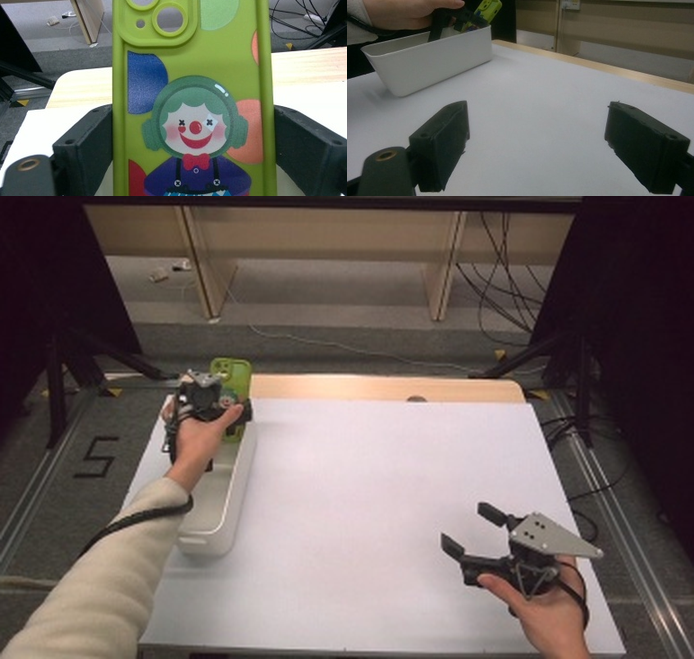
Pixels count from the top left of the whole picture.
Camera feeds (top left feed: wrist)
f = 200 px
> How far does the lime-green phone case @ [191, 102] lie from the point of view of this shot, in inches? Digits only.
3.3
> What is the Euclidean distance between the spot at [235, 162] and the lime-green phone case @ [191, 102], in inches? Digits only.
1.3
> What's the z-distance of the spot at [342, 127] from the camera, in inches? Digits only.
8.2
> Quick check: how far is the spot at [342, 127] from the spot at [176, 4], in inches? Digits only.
9.0
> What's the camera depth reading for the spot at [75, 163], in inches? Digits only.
2.4
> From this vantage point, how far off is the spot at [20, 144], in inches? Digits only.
7.9
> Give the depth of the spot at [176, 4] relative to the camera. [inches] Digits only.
3.5
